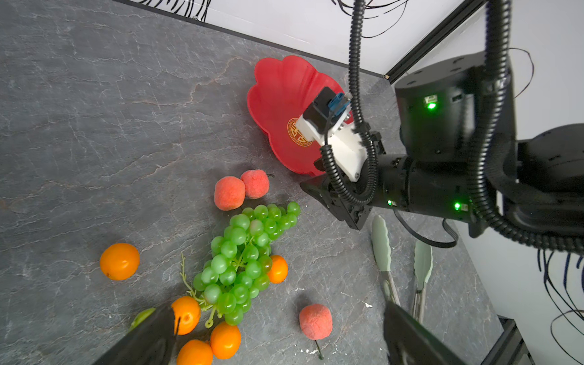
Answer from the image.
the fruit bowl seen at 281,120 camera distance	0.426m.
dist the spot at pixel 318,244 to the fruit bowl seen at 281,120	0.222m.
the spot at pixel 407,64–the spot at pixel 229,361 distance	0.851m.
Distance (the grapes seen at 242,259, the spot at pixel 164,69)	0.293m.
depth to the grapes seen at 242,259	0.257m.
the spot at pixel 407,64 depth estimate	0.742m.
